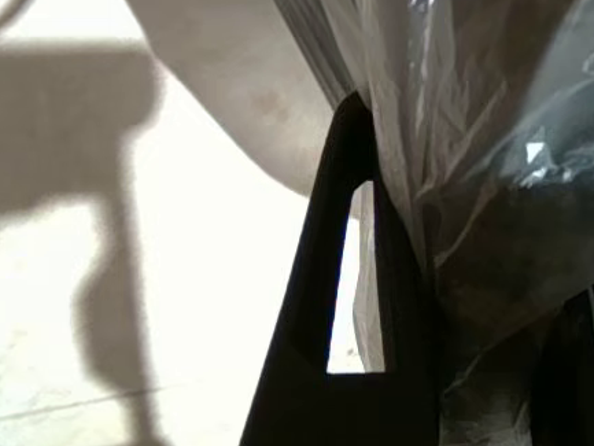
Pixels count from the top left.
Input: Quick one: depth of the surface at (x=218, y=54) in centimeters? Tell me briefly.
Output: The surface at (x=218, y=54) is at a depth of 38.2 centimeters.
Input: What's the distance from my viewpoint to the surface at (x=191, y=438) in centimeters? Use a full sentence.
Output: Relative to the camera, the surface at (x=191, y=438) sits at a depth of 51.5 centimeters.
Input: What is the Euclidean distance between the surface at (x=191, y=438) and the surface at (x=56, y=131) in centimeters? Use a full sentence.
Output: The straight-line distance between the surface at (x=191, y=438) and the surface at (x=56, y=131) is 21.1 centimeters.
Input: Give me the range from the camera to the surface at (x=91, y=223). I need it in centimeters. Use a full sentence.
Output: The image puts the surface at (x=91, y=223) at a depth of 41.2 centimeters.
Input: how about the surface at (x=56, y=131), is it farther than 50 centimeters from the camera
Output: no
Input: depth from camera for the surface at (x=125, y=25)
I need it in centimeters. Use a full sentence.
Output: The distance between the lens and the surface at (x=125, y=25) is 36.2 centimeters.
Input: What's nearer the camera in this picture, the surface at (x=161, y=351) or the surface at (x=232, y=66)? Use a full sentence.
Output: Of the surface at (x=232, y=66) and the surface at (x=161, y=351), the one nearer the lens is the surface at (x=232, y=66).
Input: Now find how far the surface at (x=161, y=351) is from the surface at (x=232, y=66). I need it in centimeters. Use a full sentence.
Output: The surface at (x=161, y=351) lies at a distance from the surface at (x=232, y=66) of about 16.1 centimeters.
